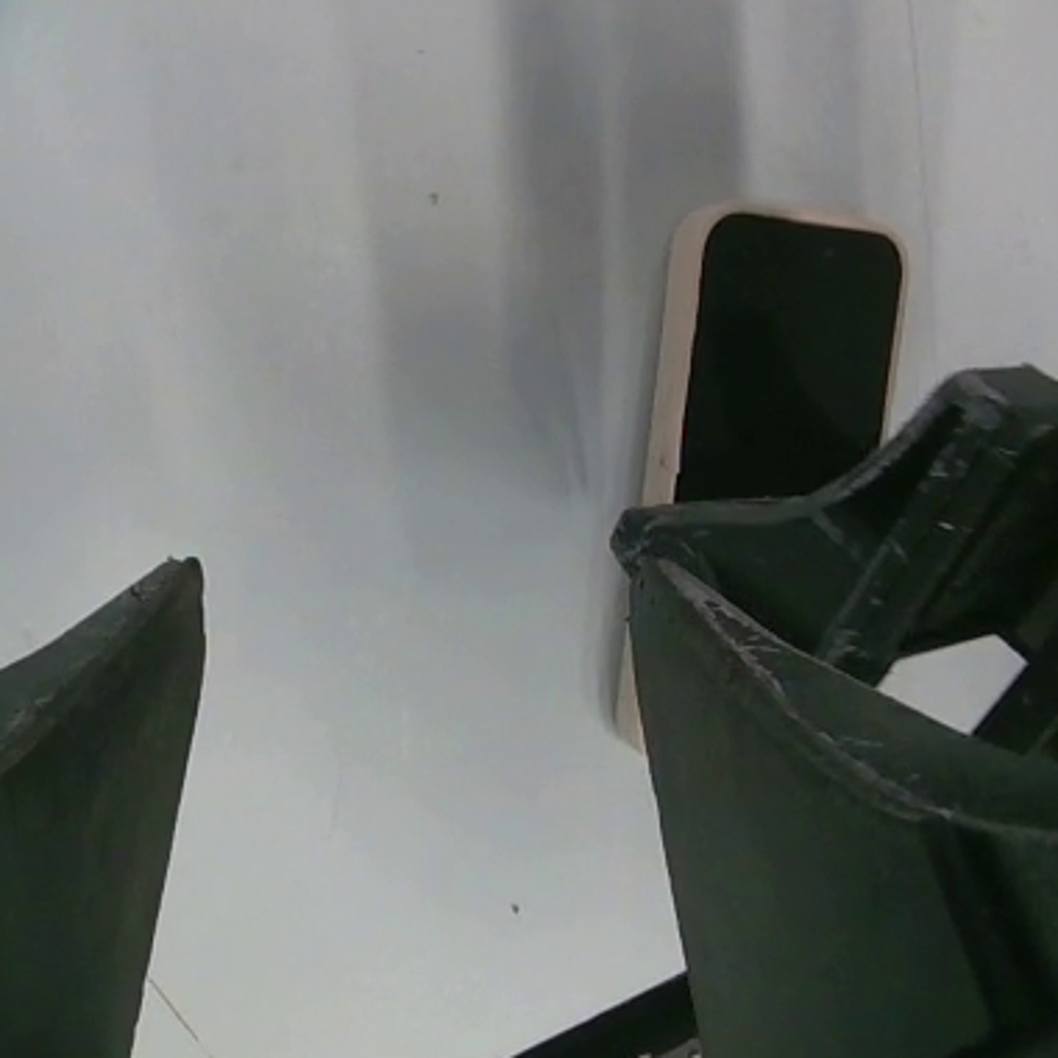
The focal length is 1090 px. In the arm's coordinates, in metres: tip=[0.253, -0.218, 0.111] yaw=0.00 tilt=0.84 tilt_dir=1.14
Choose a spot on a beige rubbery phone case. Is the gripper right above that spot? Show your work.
Beige rubbery phone case: at (689, 240)
Where the gripper would land: (222, 468)
Offset right in the picture ≈ 0.122 m
Offset up in the picture ≈ 0.051 m
Picture right, in the arm's axes = (cos(yaw), sin(yaw)) = (cos(0.00), sin(0.00)) = (1.000, 0.000)
Picture up, in the arm's axes = (-sin(yaw), cos(yaw)) = (0.000, 1.000)
Move = offset right × picture right + offset up × picture up = 0.122 × (1.000, 0.000) + 0.051 × (0.000, 1.000) = (0.122, 0.051) m
New position = tip + move = (0.253, -0.218) + (0.122, 0.051) = (0.375, -0.167) m
Length of the move = √(0.122² + 0.051²) = 0.132 m
Lined up (within 0.02 m)? 0.132 ≥ 0.02, so no
